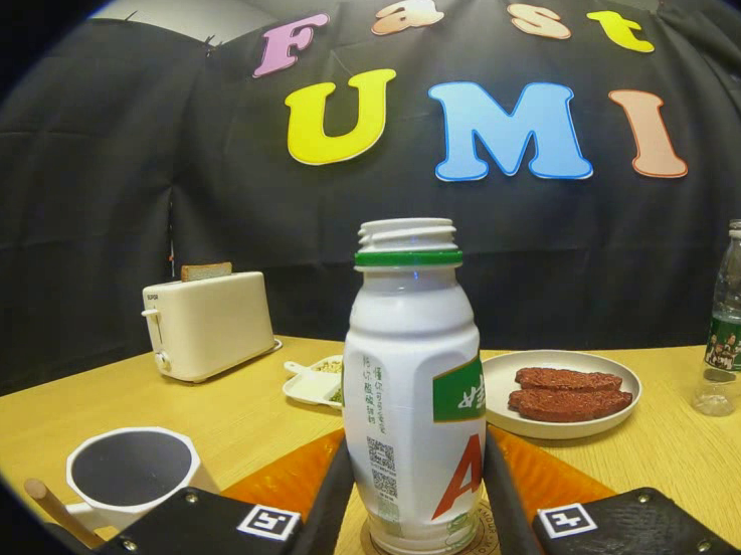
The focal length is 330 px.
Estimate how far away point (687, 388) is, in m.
0.304
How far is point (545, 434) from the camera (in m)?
0.239
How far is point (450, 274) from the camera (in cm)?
10.5
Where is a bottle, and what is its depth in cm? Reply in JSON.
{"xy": [411, 355], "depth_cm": 9.6}
